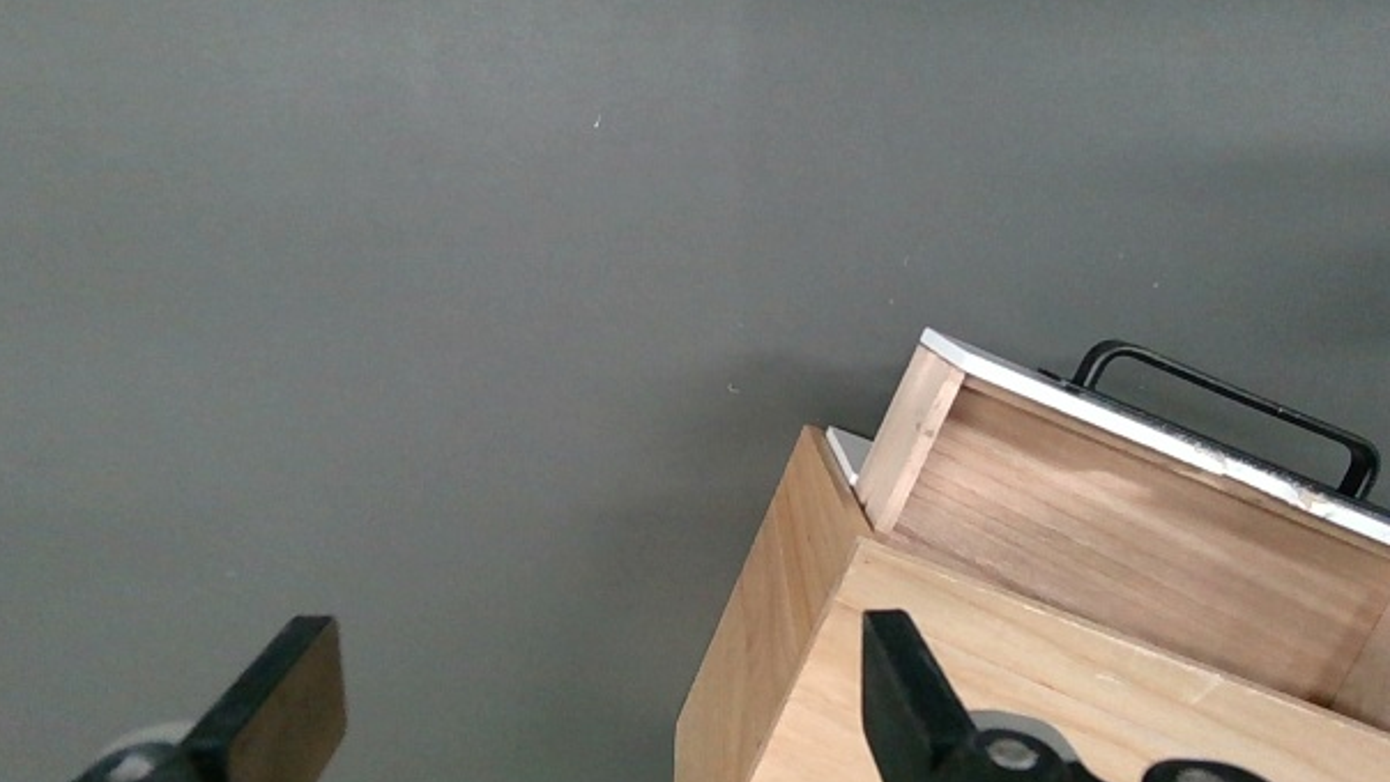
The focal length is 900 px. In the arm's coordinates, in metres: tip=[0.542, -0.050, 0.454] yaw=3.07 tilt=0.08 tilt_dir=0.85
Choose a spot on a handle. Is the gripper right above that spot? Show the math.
Handle: at (1184, 371)
Going straight down, the gripper lands at: (677, 324)
Error right in the image ≈ 0.269 m
Error up in the image ≈ -0.009 m
Image right, in the arm's axes = (cos(yaw), sin(yaw)) = (cos(3.07), sin(3.07)) = (-0.997, 0.072)
Image up, in the arm's axes = (-sin(yaw), cos(yaw)) = (-0.072, -0.997)
Move = error right × image right + error up × image up = 0.269 × (-0.997, 0.072) + (-0.009) × (-0.072, -0.997) = (-0.268, 0.028) m
New position = tip + move = (0.542, -0.050) + (-0.268, 0.028) = (0.274, -0.022) m
Distance to move = √((-0.268)² + 0.028²) = 0.269 m
Lined up (within 0.02 m)? 0.269 ≥ 0.02, so no
